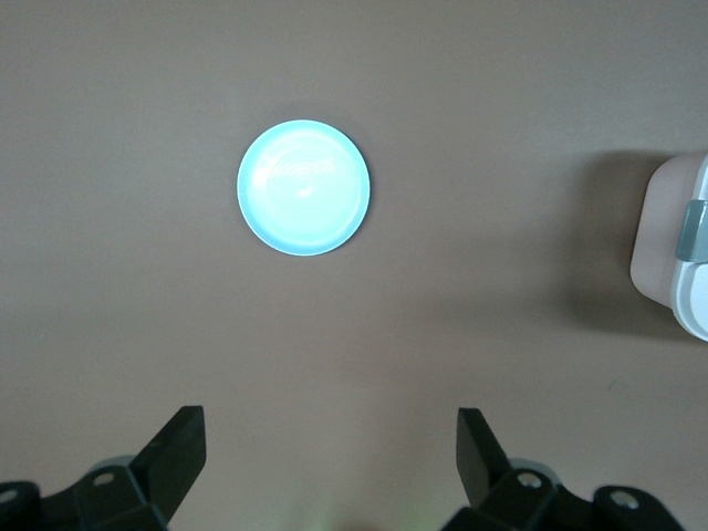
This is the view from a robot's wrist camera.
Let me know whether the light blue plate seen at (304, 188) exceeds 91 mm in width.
Yes
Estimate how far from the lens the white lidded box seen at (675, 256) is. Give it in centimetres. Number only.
46.3
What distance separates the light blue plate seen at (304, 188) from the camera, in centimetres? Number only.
60.2
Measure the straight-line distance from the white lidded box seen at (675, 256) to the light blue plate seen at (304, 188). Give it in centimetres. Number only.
45.4
